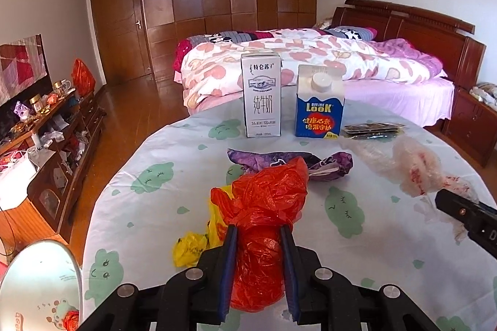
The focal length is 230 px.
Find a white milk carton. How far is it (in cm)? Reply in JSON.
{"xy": [261, 96], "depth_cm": 31.4}
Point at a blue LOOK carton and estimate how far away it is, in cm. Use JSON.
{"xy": [319, 103], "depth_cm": 31.7}
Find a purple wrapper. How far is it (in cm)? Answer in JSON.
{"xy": [256, 161], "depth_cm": 25.3}
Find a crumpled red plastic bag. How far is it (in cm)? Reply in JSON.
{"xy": [265, 206], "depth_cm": 12.3}
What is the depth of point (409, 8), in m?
1.444
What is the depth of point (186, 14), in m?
2.454
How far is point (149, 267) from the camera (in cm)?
18.7
